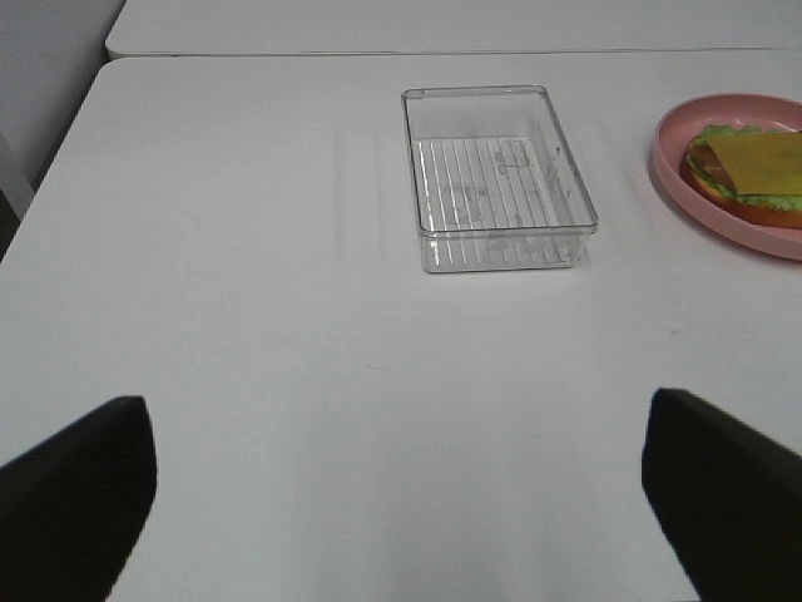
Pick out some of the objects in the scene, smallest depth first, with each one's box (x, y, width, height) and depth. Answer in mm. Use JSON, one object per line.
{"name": "sandwich", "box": [679, 124, 123, 104], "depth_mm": 516}
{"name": "clear plastic basket", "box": [402, 85, 196, 187], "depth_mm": 554}
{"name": "pink plate", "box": [652, 94, 150, 167], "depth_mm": 594}

